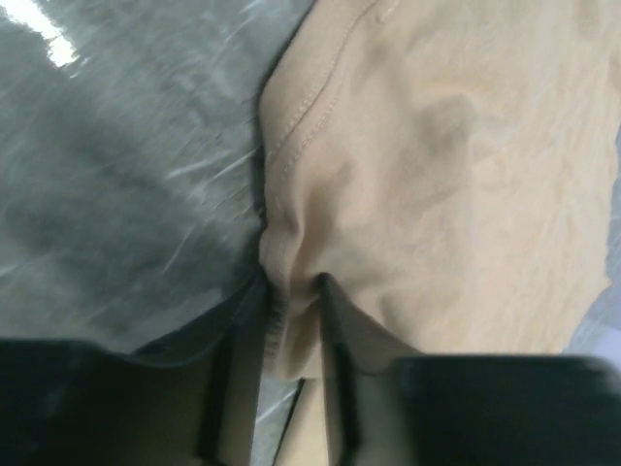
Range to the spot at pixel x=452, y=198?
19.0 cm
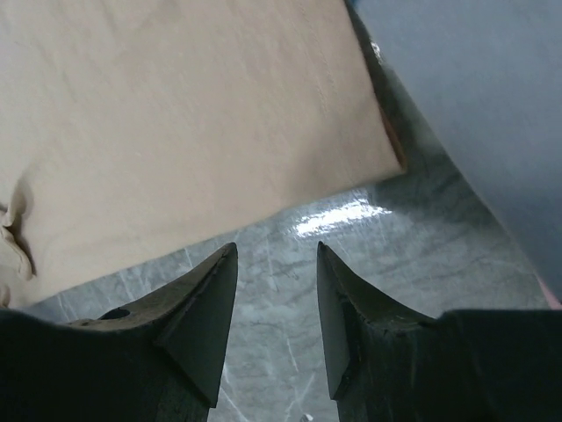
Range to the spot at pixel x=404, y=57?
13.2 cm
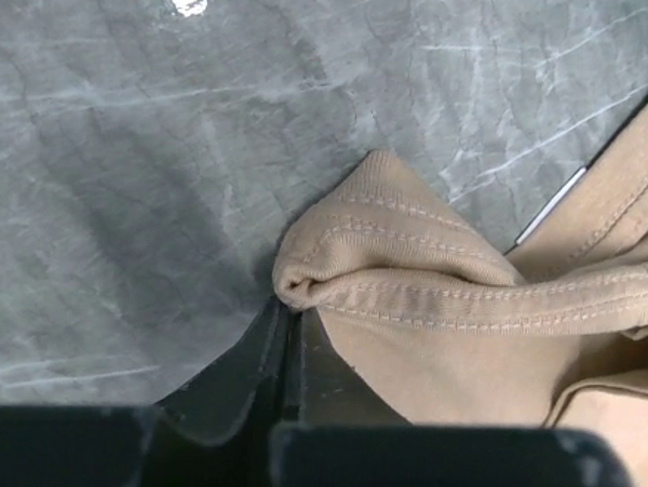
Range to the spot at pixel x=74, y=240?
12.9 cm
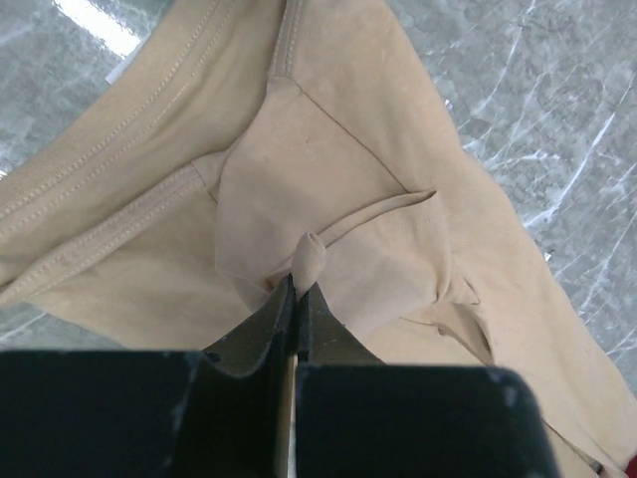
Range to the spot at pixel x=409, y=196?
24.4 cm
